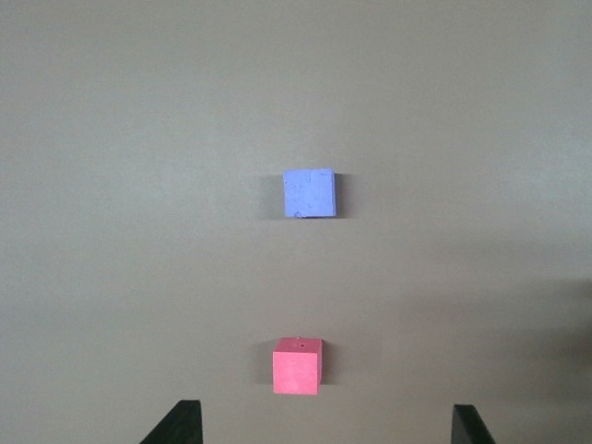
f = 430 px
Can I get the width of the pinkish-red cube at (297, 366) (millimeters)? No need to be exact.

Close to 66 mm.

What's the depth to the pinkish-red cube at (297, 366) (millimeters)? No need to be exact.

Depth: 566 mm.

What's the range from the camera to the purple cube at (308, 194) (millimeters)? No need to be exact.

Estimated at 534 mm.

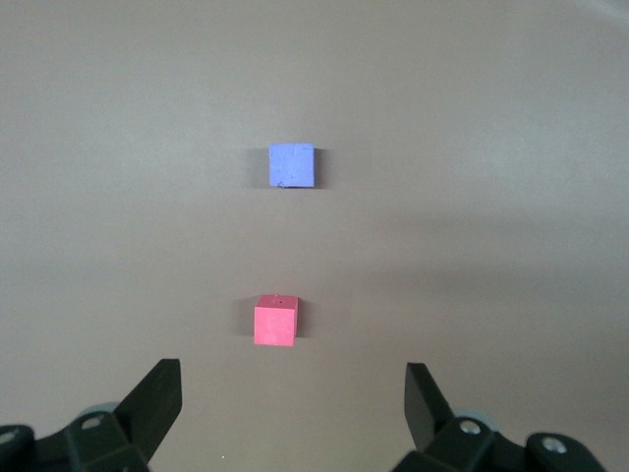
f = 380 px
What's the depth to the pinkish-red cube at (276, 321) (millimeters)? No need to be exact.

Depth: 568 mm.

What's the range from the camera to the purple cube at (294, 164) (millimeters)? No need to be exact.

Estimated at 532 mm.

